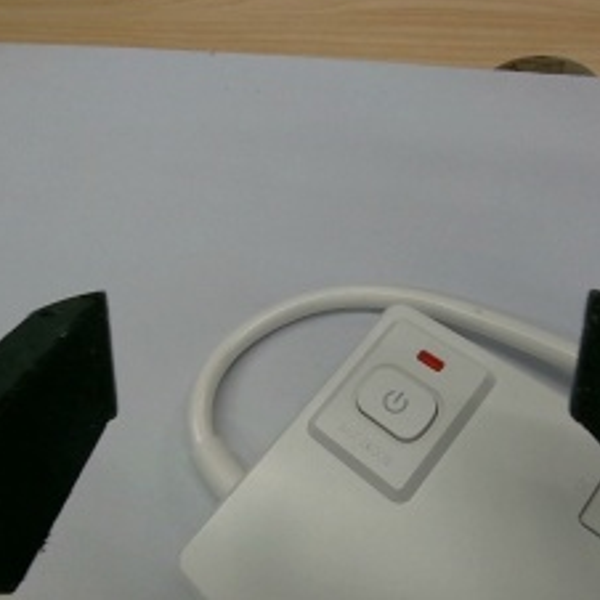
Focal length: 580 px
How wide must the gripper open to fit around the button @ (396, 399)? 18 millimetres
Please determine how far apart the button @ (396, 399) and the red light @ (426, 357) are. 14 millimetres
